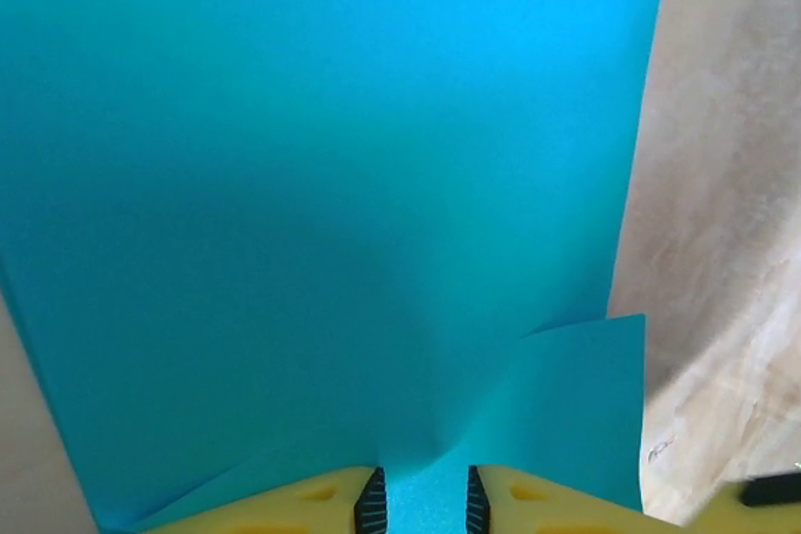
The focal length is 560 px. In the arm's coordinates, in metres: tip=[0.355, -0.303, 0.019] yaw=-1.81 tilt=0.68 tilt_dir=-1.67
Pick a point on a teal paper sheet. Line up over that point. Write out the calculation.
Teal paper sheet: pixel (295, 183)
Where the gripper would land: (404, 475)
Offset right in the image ≈ -0.017 m
Offset up in the image ≈ 0.053 m
Image right, in the arm's axes = (cos(yaw), sin(yaw)) = (cos(-1.81), sin(-1.81)) = (-0.237, -0.972)
Image up, in the arm's axes = (-sin(yaw), cos(yaw)) = (0.972, -0.237)
Move = offset right × image right + offset up × image up = -0.017 × (-0.237, -0.972) + 0.053 × (0.972, -0.237) = (0.056, 0.004) m
Goal = tip + move = (0.355, -0.303) + (0.056, 0.004) = (0.411, -0.299) m
Distance to move = √(0.056² + 0.004²) = 0.056 m
Lined up before the move (within 0.02 m)? 0.056 ≥ 0.02, so no
